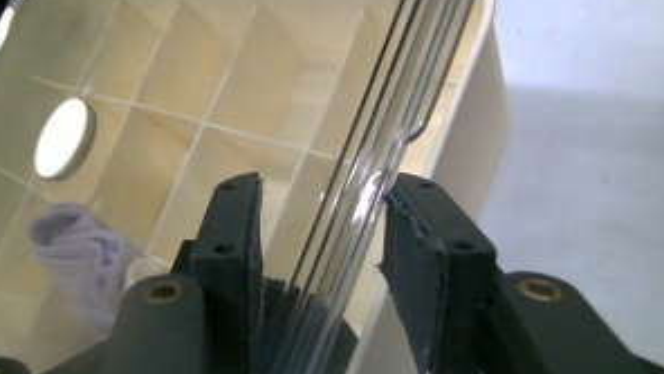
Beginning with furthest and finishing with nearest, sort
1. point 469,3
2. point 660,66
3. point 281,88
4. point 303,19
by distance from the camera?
point 281,88
point 303,19
point 660,66
point 469,3

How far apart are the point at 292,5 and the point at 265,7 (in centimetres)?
1.5

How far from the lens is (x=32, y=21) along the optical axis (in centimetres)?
28.9

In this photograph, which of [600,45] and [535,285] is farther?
[600,45]

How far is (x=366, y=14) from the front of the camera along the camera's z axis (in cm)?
19.7

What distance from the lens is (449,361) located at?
0.252ft

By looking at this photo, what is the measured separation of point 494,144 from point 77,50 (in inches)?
10.12

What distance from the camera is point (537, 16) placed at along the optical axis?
21.3 centimetres

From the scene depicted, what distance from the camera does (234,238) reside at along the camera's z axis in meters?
0.077

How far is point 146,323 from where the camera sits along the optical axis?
0.200 feet

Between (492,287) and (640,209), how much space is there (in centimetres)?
12.9

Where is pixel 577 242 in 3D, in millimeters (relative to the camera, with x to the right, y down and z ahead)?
(86, 20, 181)

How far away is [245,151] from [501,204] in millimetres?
116

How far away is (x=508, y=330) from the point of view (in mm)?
66

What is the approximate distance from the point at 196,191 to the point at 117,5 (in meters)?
0.147

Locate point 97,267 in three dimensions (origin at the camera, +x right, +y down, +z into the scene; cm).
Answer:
(-9.8, 3.4, 19.6)

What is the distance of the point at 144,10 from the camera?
285mm

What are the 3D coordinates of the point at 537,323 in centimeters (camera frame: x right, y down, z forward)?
(2.5, 1.7, 6.4)

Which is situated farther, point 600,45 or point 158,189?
point 158,189

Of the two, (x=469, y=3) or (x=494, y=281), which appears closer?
(x=494, y=281)

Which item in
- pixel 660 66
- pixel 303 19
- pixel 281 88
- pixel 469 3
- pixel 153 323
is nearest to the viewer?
pixel 153 323

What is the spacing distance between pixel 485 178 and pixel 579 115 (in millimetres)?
44

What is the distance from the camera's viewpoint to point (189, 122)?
0.738 ft
